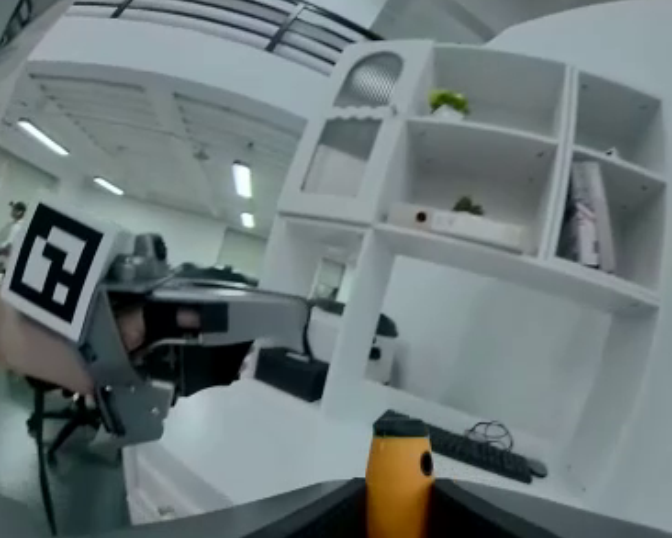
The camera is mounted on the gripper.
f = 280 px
Estimate depth: the spot at (414, 461). Answer: about 8.1 centimetres
is the camera less than 52 centimetres away from the spot at (375, 414) Answer: nope
depth from camera for the spot at (549, 287) Answer: about 58.2 centimetres
How far does the camera sit from the spot at (590, 316)? Answer: about 64.9 centimetres
Depth to the spot at (395, 155), please. Answer: about 70.5 centimetres
